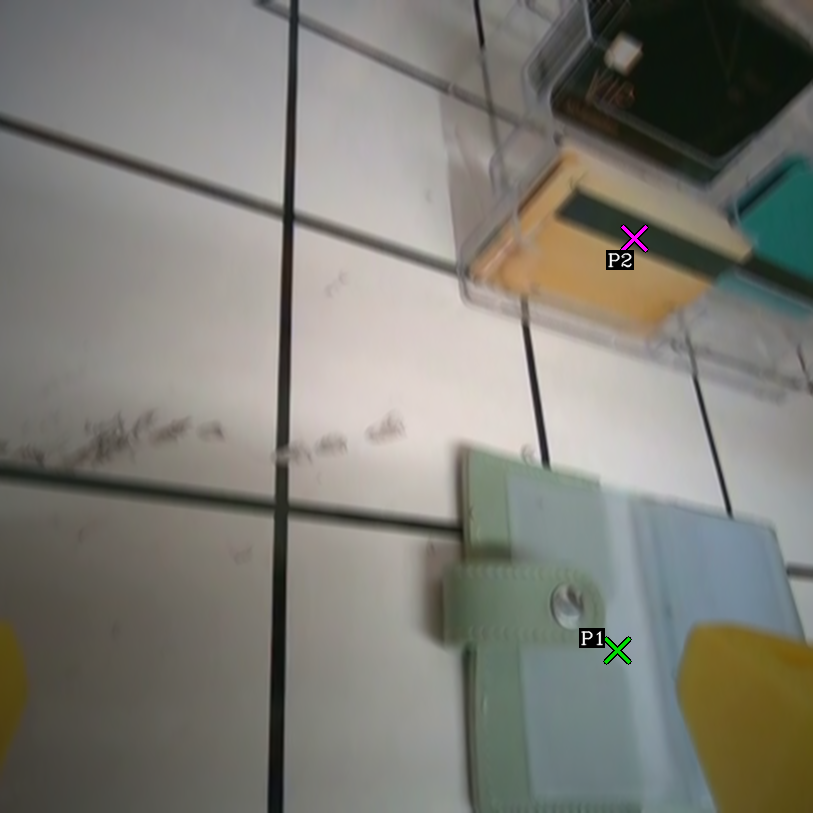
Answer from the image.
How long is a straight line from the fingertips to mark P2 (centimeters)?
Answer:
20.1
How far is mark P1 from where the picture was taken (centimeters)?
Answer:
20.7
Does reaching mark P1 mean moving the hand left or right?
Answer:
right
